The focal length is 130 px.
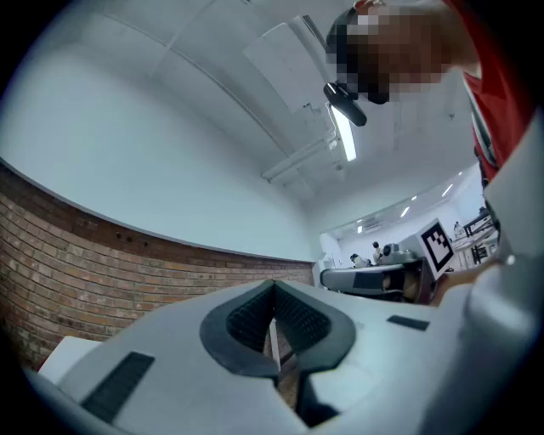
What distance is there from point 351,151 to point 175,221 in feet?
8.79

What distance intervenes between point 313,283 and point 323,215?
5.573ft

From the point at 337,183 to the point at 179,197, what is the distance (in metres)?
3.47

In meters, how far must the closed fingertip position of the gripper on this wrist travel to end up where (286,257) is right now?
1.85

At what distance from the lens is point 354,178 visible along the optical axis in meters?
2.93

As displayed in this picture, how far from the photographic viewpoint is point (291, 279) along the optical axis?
201.7 cm

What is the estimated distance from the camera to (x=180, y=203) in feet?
2.82

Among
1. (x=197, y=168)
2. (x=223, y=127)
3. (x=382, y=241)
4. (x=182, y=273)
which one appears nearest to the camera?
(x=182, y=273)

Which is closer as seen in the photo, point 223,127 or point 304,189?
point 223,127

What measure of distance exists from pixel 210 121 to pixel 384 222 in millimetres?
7514

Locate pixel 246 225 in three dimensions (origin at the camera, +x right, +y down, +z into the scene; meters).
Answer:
(-0.284, 0.082, 1.406)

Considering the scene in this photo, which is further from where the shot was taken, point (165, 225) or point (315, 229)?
point (315, 229)

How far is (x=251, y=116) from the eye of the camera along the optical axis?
1542 millimetres

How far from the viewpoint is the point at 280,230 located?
1996 mm

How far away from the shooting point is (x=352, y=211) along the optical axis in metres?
2.77

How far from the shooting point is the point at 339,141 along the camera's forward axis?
1.86 meters

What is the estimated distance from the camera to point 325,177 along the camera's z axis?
9.913 feet

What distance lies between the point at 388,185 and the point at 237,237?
11.287 feet

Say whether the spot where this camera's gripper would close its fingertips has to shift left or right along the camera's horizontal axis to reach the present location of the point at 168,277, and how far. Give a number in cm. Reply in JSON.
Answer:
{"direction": "left", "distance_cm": 73.3}

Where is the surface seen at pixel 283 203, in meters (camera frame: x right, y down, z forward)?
(0.233, -0.290, 2.492)

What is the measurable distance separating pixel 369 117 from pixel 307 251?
9.945 ft

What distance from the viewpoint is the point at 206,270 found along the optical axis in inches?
38.40

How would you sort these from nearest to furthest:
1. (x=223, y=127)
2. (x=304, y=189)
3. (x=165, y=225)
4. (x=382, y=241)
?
(x=165, y=225) < (x=223, y=127) < (x=304, y=189) < (x=382, y=241)

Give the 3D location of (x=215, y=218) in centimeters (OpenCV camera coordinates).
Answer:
(-50.4, 0.5, 109.8)

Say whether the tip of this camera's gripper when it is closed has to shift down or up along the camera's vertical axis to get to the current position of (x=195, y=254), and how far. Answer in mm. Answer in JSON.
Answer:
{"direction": "down", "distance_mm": 247}

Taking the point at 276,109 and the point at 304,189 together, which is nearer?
the point at 276,109

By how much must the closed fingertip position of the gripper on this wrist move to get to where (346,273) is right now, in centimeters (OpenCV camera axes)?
(7.5, 0.7, 1.4)
